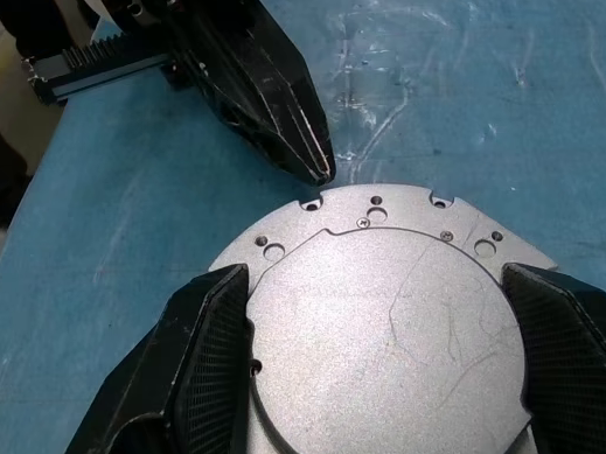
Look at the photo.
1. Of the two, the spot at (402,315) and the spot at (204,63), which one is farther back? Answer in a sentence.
Of the two, the spot at (402,315) and the spot at (204,63), the farther is the spot at (204,63).
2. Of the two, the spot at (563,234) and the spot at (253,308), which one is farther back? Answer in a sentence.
Of the two, the spot at (563,234) and the spot at (253,308), the farther is the spot at (563,234).
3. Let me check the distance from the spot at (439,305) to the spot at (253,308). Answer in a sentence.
The spot at (439,305) and the spot at (253,308) sit about 3.7 cm from each other.
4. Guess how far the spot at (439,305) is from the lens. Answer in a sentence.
The range from the camera to the spot at (439,305) is 8.7 cm.
